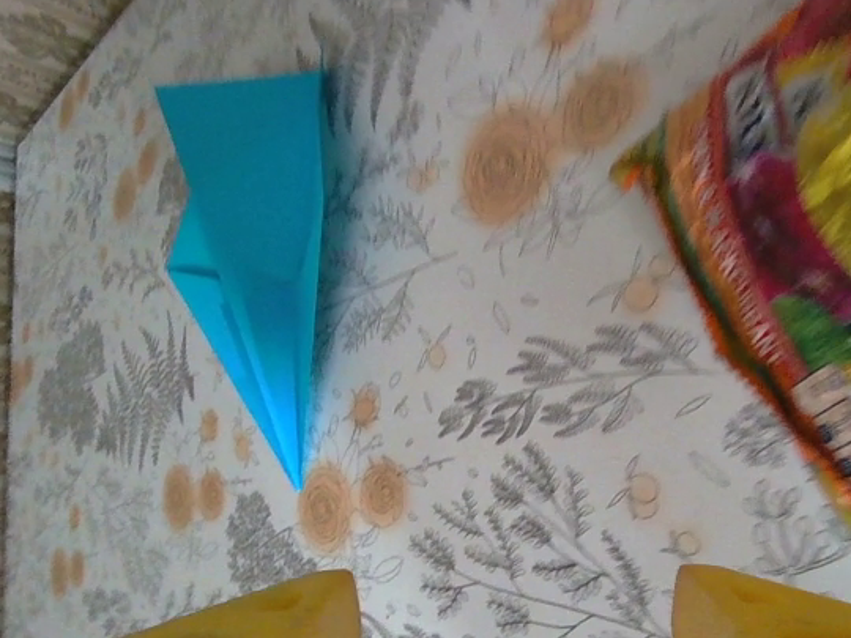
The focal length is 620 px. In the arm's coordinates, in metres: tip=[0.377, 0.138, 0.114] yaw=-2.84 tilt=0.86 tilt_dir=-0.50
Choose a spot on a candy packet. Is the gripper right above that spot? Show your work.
Candy packet: at (824, 186)
Spot straight below the gripper: (738, 527)
Error right in the picture ≈ 0.035 m
Error up in the picture ≈ 0.079 m
Picture right, in the arm's axes = (cos(yaw), sin(yaw)) = (cos(-2.84), sin(-2.84)) = (-0.955, -0.297)
Picture up, in the arm's axes = (-sin(yaw), cos(yaw)) = (0.297, -0.955)
Move = error right × picture right + error up × picture up = 0.035 × (-0.955, -0.297) + 0.079 × (0.297, -0.955) = (-0.010, -0.086) m
Goal = tip + move = (0.377, 0.138) + (-0.010, -0.086) = (0.367, 0.052) m
Length of the move = √((-0.010)² + (-0.086)²) = 0.087 m
Lined up (within 0.02 m)? 0.087 ≥ 0.02, so no
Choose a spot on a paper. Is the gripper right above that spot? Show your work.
Paper: at (243, 262)
Spot straight below the gripper: (738, 527)
Error right in the picture ≈ -0.204 m
Error up in the picture ≈ 0.108 m
Picture right, in the arm's axes = (cos(yaw), sin(yaw)) = (cos(-2.84), sin(-2.84)) = (-0.955, -0.297)
Picture up, in the arm's axes = (-sin(yaw), cos(yaw)) = (0.297, -0.955)
Move = error right × picture right + error up × picture up = -0.204 × (-0.955, -0.297) + 0.108 × (0.297, -0.955) = (0.227, -0.043) m
Goal = tip + move = (0.377, 0.138) + (0.227, -0.043) = (0.604, 0.095) m
Length of the move = √(0.227² + (-0.043)²) = 0.231 m
Lined up (within 0.02 m)? 0.231 ≥ 0.02, so no
